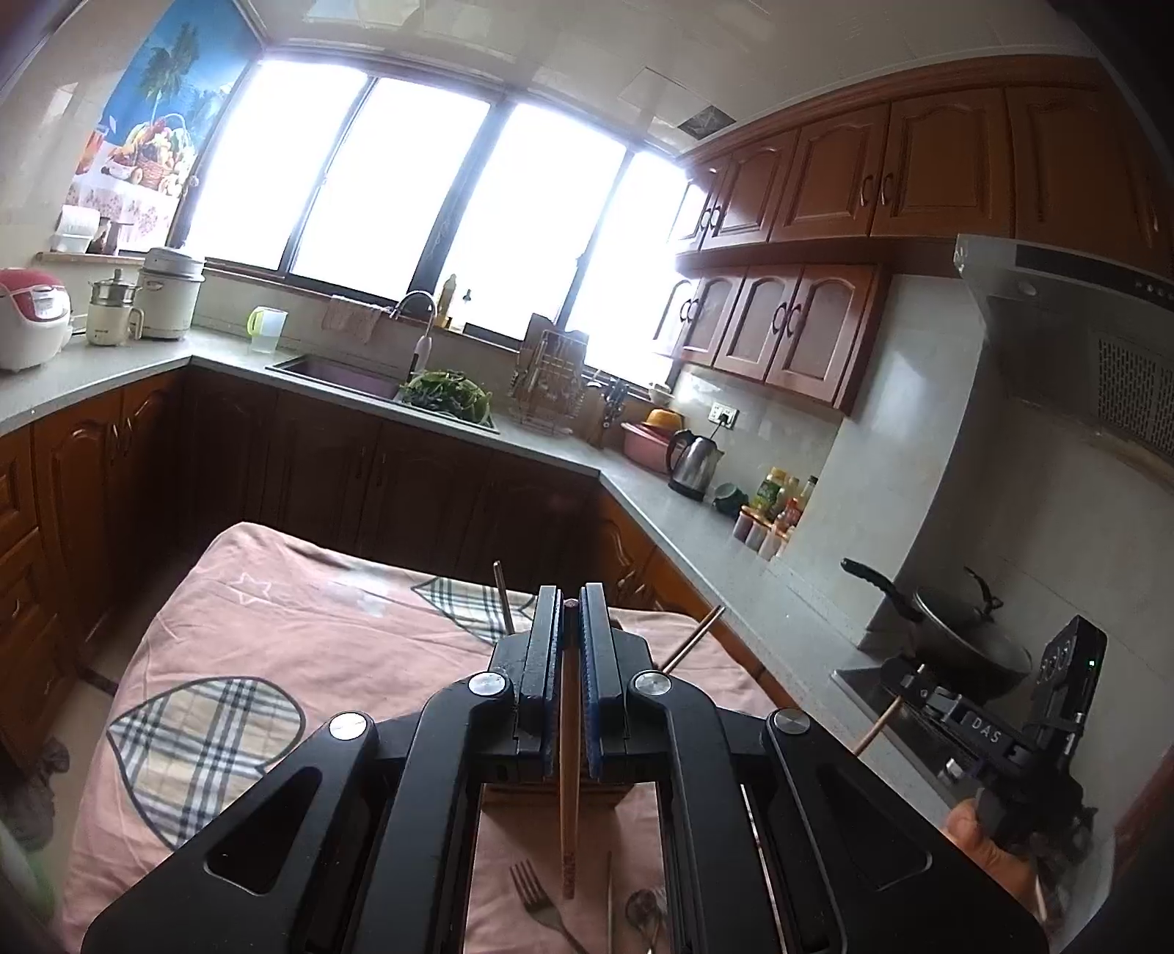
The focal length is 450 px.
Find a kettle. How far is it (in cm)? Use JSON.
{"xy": [695, 465], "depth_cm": 161.8}
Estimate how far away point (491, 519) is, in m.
1.476
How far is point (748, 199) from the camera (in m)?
1.282
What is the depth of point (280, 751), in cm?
27.4
